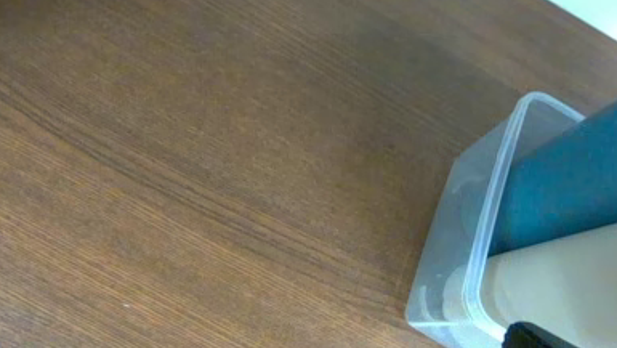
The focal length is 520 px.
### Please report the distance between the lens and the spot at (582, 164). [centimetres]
33.6cm

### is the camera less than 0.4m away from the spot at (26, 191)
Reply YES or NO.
YES

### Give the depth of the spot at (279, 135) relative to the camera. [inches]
16.6in

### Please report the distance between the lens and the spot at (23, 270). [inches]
12.5in

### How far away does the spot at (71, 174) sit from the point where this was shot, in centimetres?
35.0cm

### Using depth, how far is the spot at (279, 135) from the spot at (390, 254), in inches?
5.0in

